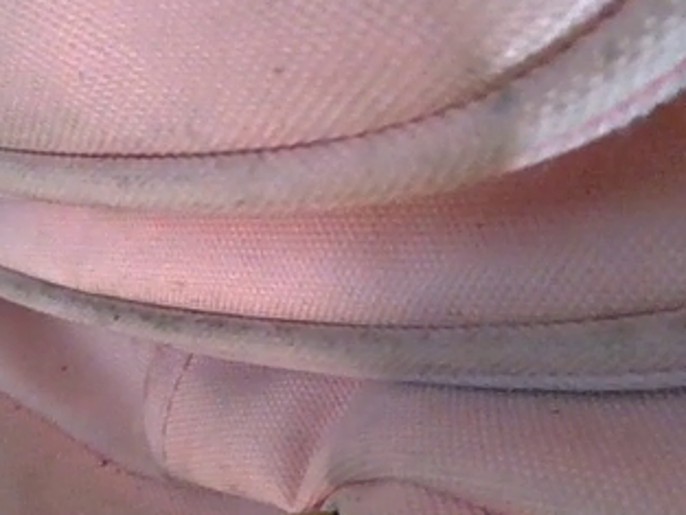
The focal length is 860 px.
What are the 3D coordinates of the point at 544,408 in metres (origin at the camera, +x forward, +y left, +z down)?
(0.085, -0.020, 0.015)

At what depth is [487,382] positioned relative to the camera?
8.9cm

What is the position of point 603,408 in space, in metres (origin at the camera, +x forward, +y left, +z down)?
(0.083, -0.025, 0.015)

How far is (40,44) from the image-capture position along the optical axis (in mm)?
102

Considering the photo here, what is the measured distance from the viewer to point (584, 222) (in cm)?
8.4

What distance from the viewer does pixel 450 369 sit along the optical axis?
90 mm

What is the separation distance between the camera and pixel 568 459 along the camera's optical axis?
8.0 cm

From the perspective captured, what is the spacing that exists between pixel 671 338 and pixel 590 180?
17 mm

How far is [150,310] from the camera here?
114 mm

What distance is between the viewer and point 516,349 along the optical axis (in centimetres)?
8.6

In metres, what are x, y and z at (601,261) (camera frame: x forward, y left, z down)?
(0.083, -0.025, 0.000)

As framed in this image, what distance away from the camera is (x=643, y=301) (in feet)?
0.263

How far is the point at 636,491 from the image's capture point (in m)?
0.076
